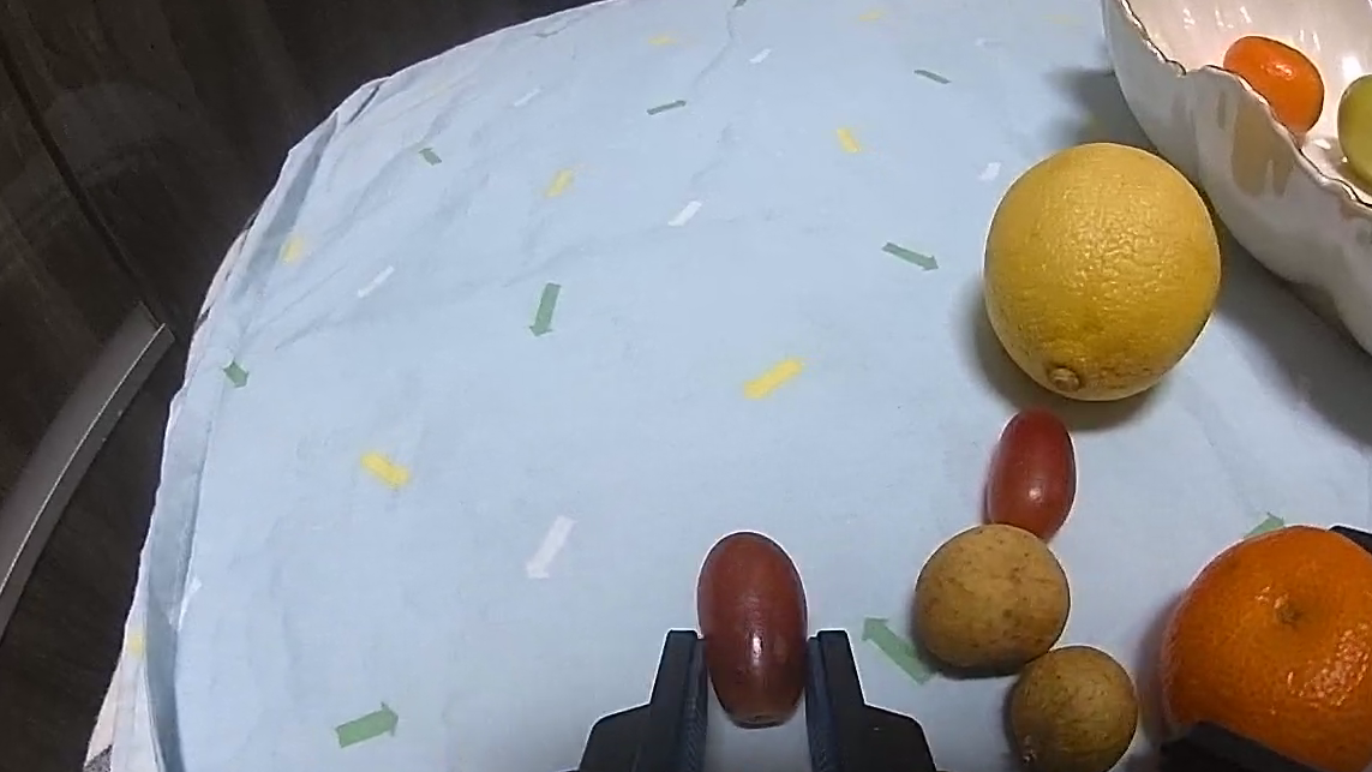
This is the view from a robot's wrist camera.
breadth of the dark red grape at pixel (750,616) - 18 mm
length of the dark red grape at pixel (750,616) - 34 mm
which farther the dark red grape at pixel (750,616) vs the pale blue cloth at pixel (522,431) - the pale blue cloth
